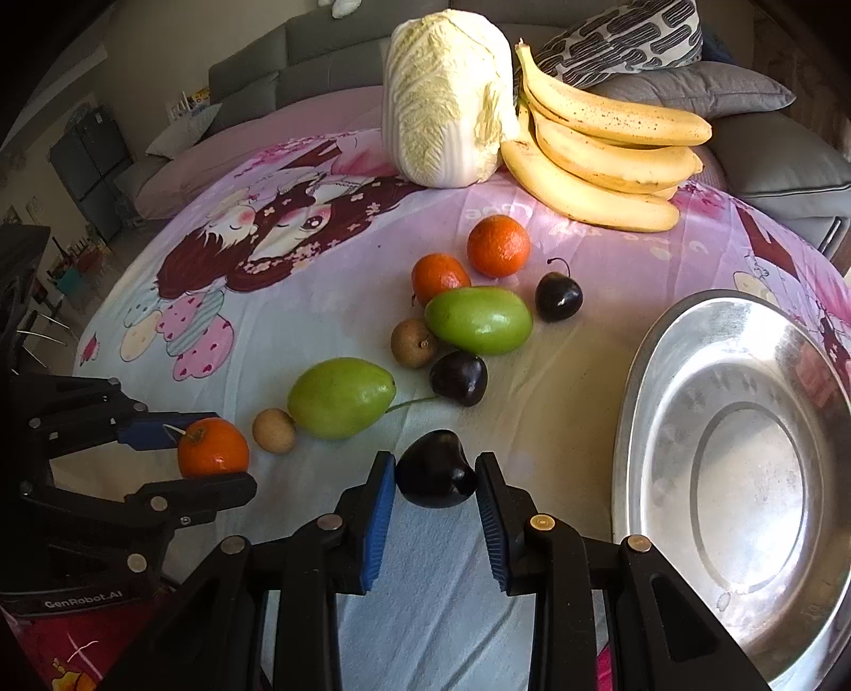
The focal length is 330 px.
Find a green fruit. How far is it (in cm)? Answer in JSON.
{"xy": [341, 394], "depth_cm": 14.2}
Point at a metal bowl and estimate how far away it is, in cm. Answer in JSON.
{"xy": [692, 428], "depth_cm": 13.1}
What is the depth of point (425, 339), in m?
0.16
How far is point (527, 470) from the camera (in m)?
0.14
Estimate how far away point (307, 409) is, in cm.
14.2
